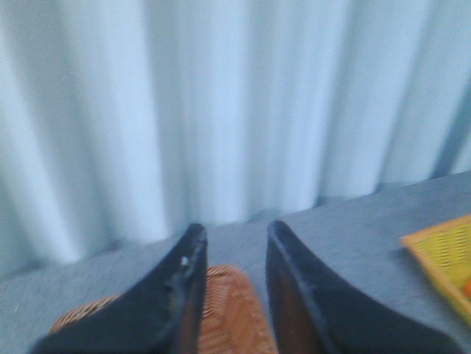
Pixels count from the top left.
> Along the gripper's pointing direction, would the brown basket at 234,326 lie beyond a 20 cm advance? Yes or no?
yes
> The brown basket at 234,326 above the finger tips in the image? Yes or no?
no
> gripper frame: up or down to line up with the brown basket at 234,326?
down
